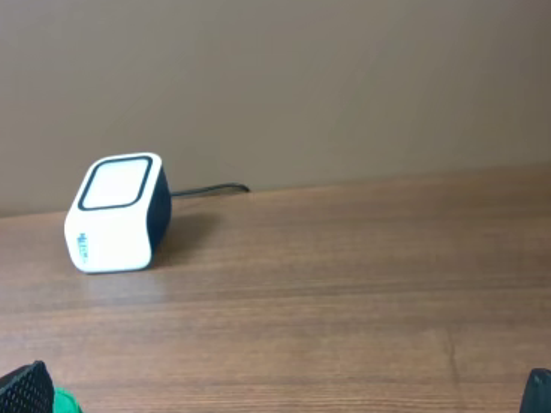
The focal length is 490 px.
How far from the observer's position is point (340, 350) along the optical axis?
0.359 metres

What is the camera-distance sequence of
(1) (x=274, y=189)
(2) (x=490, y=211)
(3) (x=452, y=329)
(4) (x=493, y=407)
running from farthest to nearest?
1. (1) (x=274, y=189)
2. (2) (x=490, y=211)
3. (3) (x=452, y=329)
4. (4) (x=493, y=407)

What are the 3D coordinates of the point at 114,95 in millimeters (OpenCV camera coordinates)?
(-200, -139, 610)

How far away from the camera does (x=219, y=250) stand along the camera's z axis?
0.520 m

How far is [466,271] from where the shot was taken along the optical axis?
0.421 m

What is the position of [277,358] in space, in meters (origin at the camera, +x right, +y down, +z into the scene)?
(0.002, 0.113, 0.361)

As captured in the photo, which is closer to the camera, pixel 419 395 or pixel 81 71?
pixel 419 395

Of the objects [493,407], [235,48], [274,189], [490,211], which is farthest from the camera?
[274,189]

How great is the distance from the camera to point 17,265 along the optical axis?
56.3cm

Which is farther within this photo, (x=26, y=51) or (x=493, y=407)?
(x=26, y=51)

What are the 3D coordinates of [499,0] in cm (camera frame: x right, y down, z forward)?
(24.1, -22.2, 51.6)

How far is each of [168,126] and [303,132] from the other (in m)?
0.171

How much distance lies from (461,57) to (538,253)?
244 mm

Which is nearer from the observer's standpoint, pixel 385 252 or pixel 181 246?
pixel 385 252

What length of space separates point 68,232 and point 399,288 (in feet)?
1.091

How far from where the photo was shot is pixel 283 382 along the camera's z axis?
33.9 cm

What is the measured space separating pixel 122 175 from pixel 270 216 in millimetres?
173

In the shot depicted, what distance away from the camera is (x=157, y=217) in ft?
1.738

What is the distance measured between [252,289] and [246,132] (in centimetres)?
23.9

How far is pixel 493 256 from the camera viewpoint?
1.429 feet

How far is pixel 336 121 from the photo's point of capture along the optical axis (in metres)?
0.597

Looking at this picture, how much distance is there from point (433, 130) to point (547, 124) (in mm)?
133

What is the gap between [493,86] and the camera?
1.829 feet
